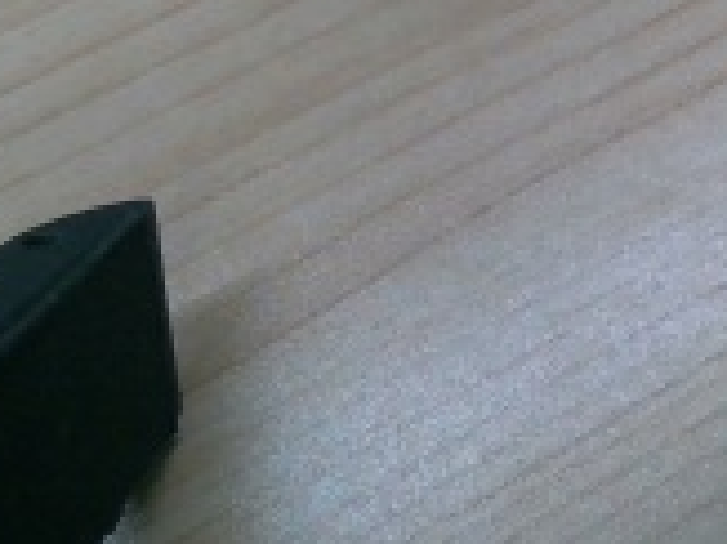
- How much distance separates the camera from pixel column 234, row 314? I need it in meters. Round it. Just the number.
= 0.12
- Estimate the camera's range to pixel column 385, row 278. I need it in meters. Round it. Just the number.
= 0.12
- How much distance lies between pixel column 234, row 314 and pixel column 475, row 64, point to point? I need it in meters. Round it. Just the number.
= 0.04
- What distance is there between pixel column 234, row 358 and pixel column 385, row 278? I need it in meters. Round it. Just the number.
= 0.02
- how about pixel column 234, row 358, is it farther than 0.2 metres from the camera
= nope
